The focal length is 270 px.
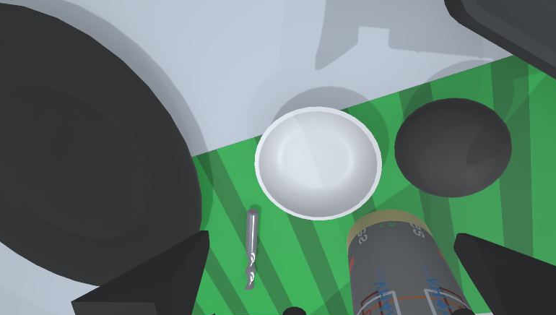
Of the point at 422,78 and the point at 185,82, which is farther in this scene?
the point at 185,82

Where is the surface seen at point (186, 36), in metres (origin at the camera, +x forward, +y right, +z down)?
(0.183, -0.062, -0.082)

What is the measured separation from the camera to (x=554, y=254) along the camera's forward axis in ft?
0.666

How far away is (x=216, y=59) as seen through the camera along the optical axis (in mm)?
186

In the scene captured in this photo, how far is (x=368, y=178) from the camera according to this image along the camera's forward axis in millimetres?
188

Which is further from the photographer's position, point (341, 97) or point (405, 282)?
point (341, 97)

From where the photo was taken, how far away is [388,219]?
19.9cm

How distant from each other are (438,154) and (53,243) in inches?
14.11

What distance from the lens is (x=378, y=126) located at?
18.6 centimetres

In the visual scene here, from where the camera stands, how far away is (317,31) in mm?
168

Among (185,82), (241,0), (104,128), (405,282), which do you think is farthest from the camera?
(104,128)

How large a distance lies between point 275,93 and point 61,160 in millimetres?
202

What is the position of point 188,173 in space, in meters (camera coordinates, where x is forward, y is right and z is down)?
(0.209, -0.069, 0.012)

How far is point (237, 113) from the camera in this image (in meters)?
0.199

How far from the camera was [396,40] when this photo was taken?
163mm

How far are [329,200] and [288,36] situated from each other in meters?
0.120

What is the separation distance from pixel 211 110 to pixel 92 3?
104 millimetres
